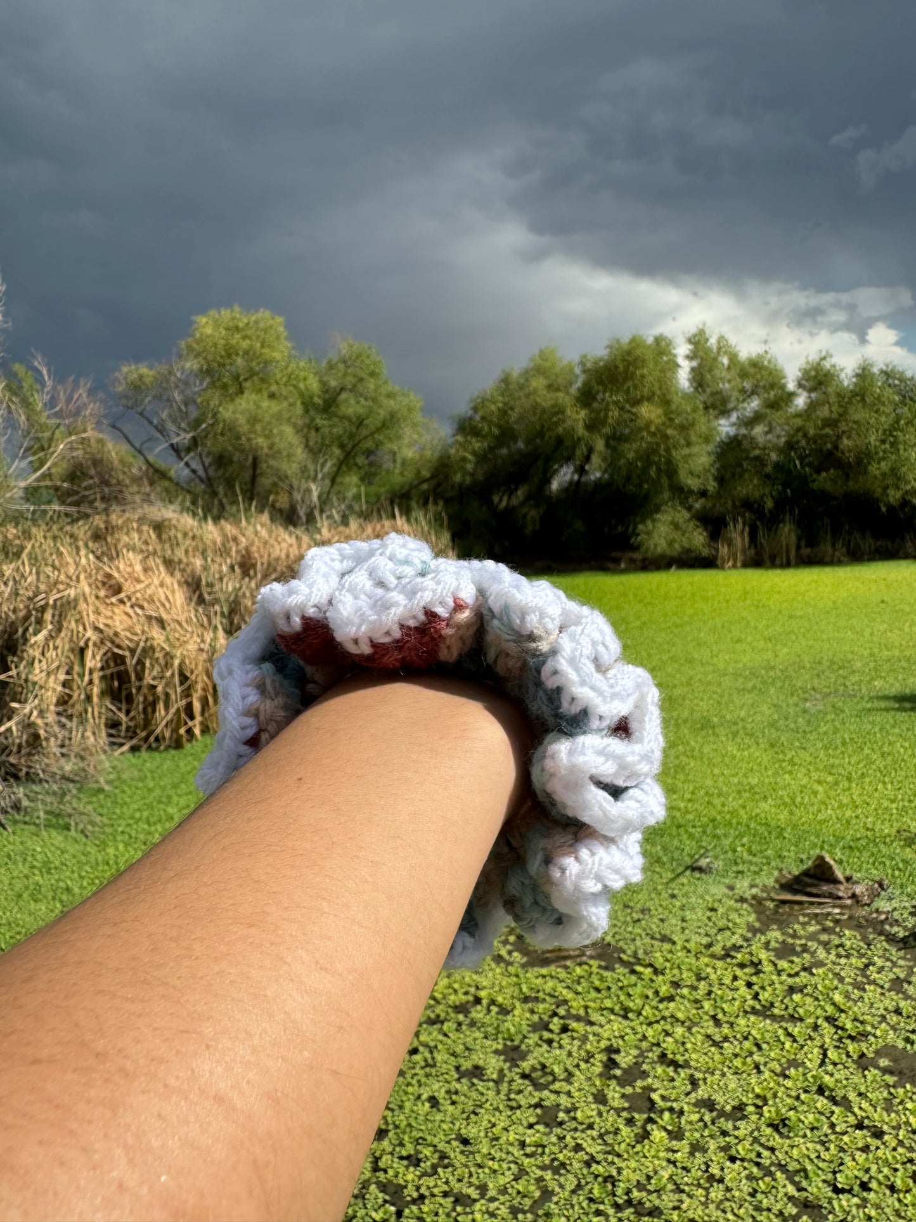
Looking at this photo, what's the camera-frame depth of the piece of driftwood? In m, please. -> Roughly 4.48m.
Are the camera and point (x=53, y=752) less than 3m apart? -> No.
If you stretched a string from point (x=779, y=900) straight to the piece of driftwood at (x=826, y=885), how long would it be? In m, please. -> Roughly 0.17m.
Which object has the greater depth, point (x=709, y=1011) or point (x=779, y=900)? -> Point (x=779, y=900).
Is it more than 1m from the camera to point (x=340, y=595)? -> Yes.
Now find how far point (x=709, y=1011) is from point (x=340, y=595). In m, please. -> Roughly 2.30m.
